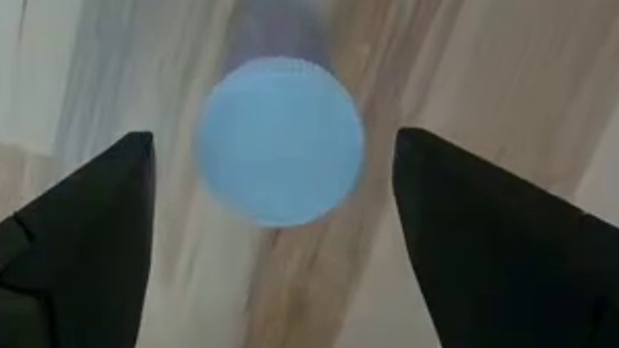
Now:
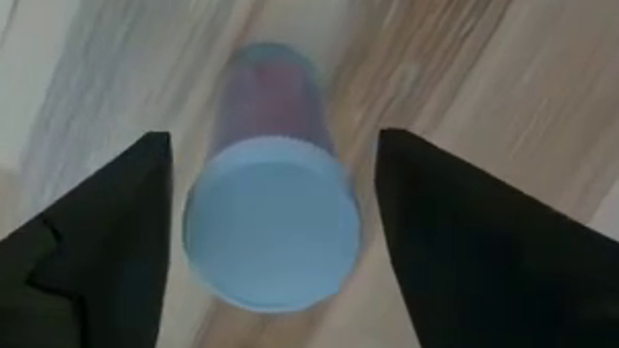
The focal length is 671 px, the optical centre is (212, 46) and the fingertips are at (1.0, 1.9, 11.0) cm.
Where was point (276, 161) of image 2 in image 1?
[280, 77]
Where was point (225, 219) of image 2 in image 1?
[234, 141]
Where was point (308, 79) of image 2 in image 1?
[310, 21]
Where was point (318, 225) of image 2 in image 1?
[323, 135]
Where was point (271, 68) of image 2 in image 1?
[273, 17]
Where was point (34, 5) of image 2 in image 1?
out of view
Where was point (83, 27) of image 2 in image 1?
[91, 7]
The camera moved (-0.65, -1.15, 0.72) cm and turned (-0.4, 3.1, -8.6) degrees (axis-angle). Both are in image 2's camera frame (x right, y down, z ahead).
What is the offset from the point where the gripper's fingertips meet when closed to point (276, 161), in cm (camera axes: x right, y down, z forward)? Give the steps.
In image 1: (280, 77)
Lens distortion: small
Without the rotation = (280, 77) rotated by (0.4, -3.1, 8.6) degrees = (239, 79)
Disparity in y = 79 − 161 = -82 px
Pixels from centre = 79 − 46 = 33 px
Depth = (focal length × move down − pixels from centre × move ahead) ÷ disparity = (671 × (-1.15) − 33 × 0.72) ÷ (-82) = (-771.65 − 23.76) ÷ (-82) = -795.41 ÷ (-82) = 9.7 cm
Right of the camera = (x − centre x) × depth ÷ focal length = (276 − 212) × 9.7 ÷ 671 = 0.9 cm
Down from the camera = (y − centre y) × depth ÷ focal length = (161 − 46) × 9.7 ÷ 671 = 1.7 cm
From the fingertips = (right, down, depth) − fingertips = (0.9, 1.7, 9.7) − (1.0, 1.9, 11.0) = (-0.1, -0.2, -1.3) cm
Between the fingers? yes
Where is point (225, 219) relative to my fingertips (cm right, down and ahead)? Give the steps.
In image 1: (234, 141)
Lens distortion: small
Without the rotation = (234, 141) rotated by (0.4, -3.1, 8.6) degrees = (184, 136)
Disparity in y = 136 − 219 = -83 px
Pixels from centre = 136 − 46 = 90 px
Depth = (focal length × move down − pixels from centre × move ahead) ÷ disparity = (671 × (-1.15) − 90 × 0.72) ÷ (-83) = (-771.65 − 64.8) ÷ (-83) = -836.45 ÷ (-83) = 10.1 cm
Right of the camera = (x − centre x) × depth ÷ focal length = (225 − 212) × 10.1 ÷ 671 = 0.2 cm
Down from the camera = (y − centre y) × depth ÷ focal length = (219 − 46) × 10.1 ÷ 671 = 2.6 cm
From the fingertips = (right, down, depth) − fingertips = (0.2, 2.6, 10.1) − (1.0, 1.9, 11.0) = (-0.8, 0.7, -0.9) cm
Between the fingers? yes
